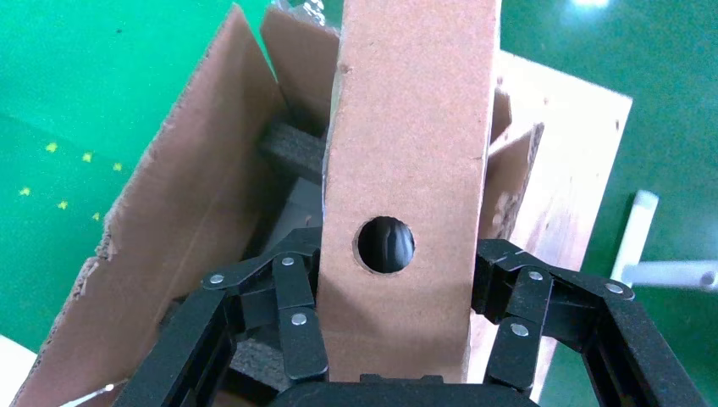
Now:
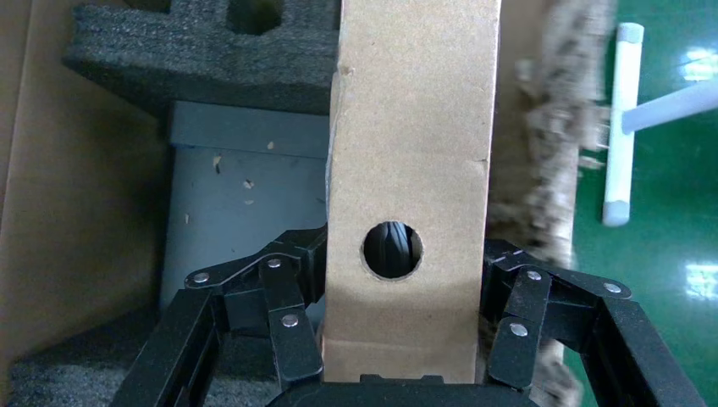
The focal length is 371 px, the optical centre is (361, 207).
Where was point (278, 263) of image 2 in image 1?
on the gripper
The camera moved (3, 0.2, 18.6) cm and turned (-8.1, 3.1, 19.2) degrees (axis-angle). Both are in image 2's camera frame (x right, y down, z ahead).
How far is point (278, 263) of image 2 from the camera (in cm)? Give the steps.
Match in image 1: it moves with the camera, so can't triangulate
Estimated depth ~ 11.4 cm
